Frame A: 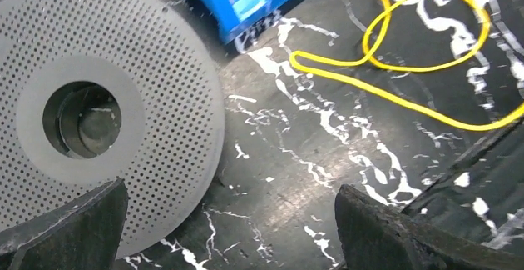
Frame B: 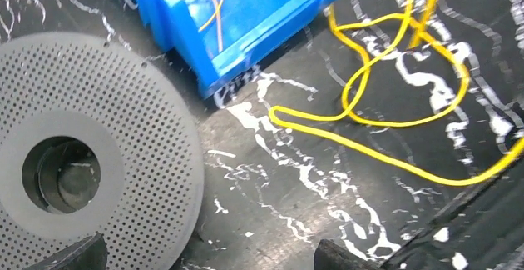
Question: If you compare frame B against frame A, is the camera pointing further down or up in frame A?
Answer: Down.

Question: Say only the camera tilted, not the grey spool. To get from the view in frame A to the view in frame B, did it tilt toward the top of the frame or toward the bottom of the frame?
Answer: Toward the top of the frame.

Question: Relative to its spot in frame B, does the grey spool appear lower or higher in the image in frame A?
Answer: Higher.

